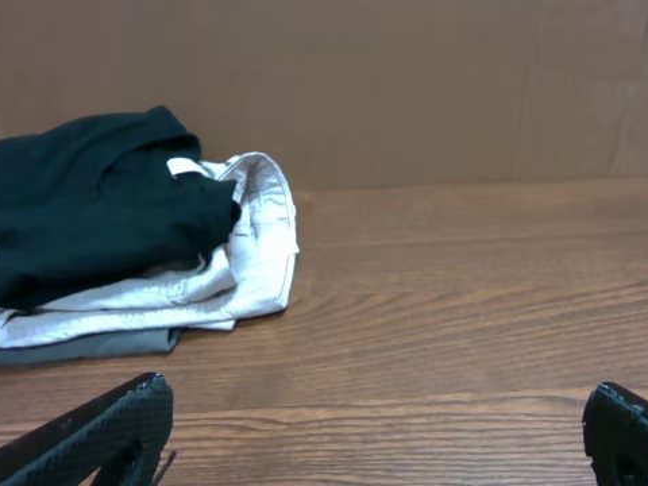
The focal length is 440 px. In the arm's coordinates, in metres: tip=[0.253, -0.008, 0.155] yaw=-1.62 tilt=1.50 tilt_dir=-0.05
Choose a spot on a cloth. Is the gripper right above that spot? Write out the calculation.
Cloth: pixel (88, 215)
Going straight down, the gripper lands: below the image
Error right in the image ≈ -0.236 m
Error up in the image ≈ 0.248 m
Image right, in the arm's axes = (cos(yaw), sin(yaw)) = (cos(-1.62), sin(-1.62)) = (-0.049, -0.999)
Image up, in the arm's axes = (-sin(yaw), cos(yaw)) = (0.999, -0.049)
Move = error right · image right + error up · image up = -0.236 · (-0.049, -0.999) + 0.248 · (0.999, -0.049) = (0.259, 0.224) m
Target = tip + move = (0.253, -0.008) + (0.259, 0.224) = (0.512, 0.216) m
Distance to move = √(0.259² + 0.224²) = 0.342 m
Lined up (within 0.02 m)? 0.342 ≥ 0.02, so no
